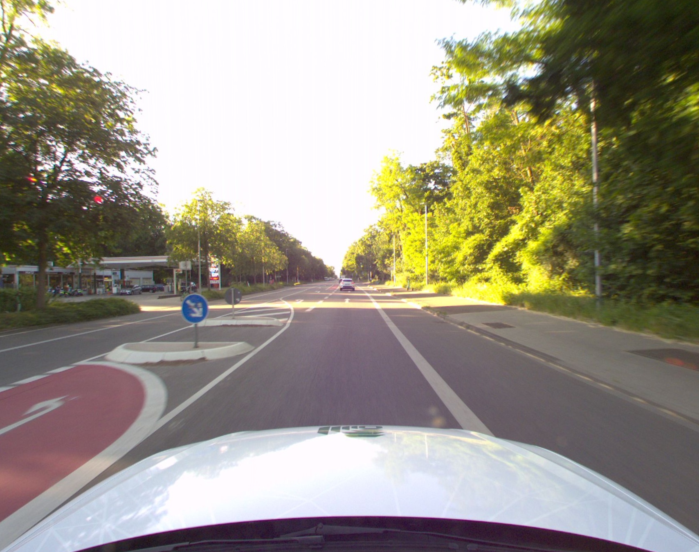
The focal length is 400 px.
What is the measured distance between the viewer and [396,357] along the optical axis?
25.0 feet

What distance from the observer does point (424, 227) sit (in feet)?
139

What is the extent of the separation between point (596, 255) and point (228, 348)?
35.4 feet

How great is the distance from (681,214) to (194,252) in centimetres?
3327

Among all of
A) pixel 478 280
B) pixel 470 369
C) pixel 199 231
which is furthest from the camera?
pixel 199 231

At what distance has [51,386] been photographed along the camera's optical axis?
18.9ft

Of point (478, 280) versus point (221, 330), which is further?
point (478, 280)

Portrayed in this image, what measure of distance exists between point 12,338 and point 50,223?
15.4 feet

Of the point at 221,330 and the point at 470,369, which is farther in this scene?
the point at 221,330

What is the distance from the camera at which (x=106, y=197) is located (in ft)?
51.1

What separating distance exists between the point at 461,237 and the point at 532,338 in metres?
21.6

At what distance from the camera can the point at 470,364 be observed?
6902 millimetres

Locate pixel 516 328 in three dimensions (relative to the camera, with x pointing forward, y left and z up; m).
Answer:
(10.83, -4.53, -1.40)

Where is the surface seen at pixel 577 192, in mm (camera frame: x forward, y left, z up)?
(14714, -8390, 3048)

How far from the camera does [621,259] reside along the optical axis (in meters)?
11.1

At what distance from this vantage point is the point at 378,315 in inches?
640

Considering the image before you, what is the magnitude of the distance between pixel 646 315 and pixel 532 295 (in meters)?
6.31

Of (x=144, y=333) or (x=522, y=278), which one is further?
(x=522, y=278)

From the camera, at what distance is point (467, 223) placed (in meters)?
30.4

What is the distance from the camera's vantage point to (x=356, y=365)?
703 cm

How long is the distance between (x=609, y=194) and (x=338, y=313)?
1077 centimetres

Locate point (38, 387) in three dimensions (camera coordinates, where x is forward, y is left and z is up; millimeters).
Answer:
(5721, 4526, -1601)

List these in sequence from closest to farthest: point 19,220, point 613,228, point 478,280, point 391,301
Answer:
1. point 613,228
2. point 19,220
3. point 391,301
4. point 478,280
